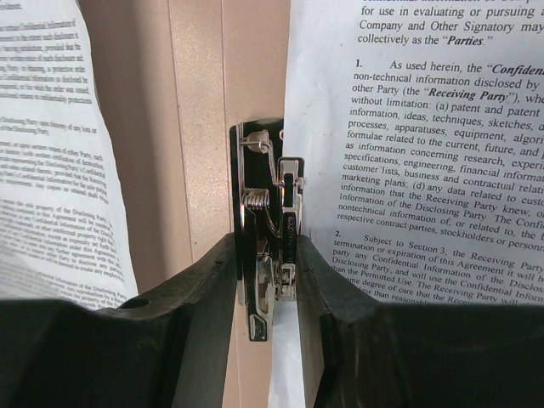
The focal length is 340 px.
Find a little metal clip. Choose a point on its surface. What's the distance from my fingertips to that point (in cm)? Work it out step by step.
Where the fingertips would meet: pixel (266, 243), depth ≈ 14.9 cm
Little metal clip: pixel (267, 178), depth ≈ 13.1 cm
Ahead = object depth - fingertip depth = 13.1 - 14.9 = -1.8 cm
Right of the fingertips ≈ 0.1 cm
Down from the fingertips ≈ -2.8 cm
Total distance = sqrt(ahead^2 + right^2 + down^2) = sqrt((-1.8)^2 + 0.1^2 + (-2.8)^2) = 3.3 cm
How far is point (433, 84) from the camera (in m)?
0.111
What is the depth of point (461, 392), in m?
0.029
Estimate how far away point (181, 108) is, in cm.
14.2
